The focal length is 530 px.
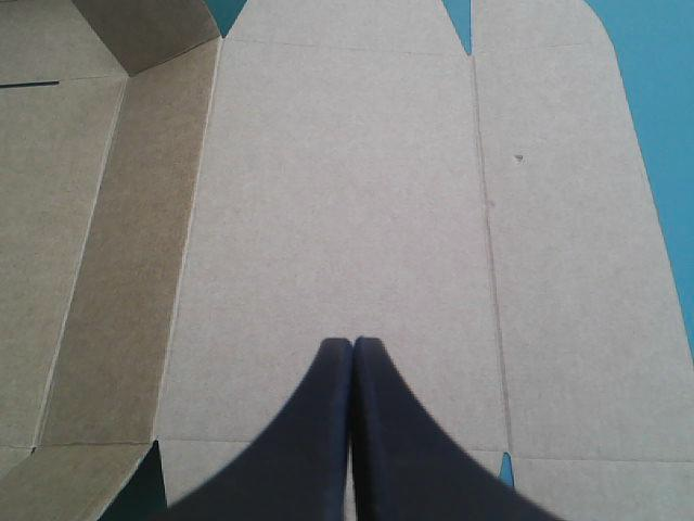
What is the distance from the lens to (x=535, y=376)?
11.71 inches

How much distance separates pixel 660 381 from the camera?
0.947ft

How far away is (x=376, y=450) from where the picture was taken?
76 mm

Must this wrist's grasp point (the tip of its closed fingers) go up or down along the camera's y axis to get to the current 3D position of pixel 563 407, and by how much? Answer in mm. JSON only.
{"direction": "down", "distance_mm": 60}

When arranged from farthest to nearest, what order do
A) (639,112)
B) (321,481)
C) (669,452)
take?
1. (639,112)
2. (669,452)
3. (321,481)

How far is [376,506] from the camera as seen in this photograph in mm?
62

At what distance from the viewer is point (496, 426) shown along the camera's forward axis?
0.946 ft

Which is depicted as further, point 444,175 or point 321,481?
point 444,175

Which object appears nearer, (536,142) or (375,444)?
(375,444)

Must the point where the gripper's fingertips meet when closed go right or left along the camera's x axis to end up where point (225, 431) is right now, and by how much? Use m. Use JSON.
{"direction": "left", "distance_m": 0.064}

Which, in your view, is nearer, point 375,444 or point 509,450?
point 375,444

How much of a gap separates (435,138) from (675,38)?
0.184m

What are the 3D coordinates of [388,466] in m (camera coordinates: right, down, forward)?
(0.006, 0.031, 0.072)

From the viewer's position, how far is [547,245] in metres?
0.329

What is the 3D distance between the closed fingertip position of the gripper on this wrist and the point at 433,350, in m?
0.197

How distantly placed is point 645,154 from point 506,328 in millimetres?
149

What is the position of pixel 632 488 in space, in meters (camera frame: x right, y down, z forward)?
(0.143, 0.126, 0.269)

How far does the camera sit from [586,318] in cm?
30.7

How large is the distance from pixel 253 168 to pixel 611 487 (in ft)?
0.874

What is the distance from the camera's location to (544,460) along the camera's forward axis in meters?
0.279

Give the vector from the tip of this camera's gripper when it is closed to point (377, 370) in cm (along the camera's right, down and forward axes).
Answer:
(0.5, -0.7, -2.1)

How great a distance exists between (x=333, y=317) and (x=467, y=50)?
0.228m

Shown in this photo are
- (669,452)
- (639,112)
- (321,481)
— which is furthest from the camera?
(639,112)

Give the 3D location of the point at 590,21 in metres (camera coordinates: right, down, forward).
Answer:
(0.179, -0.156, 0.395)

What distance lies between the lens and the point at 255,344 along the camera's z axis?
297mm

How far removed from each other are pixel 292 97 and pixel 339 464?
331 millimetres

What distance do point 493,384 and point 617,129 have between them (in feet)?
0.628
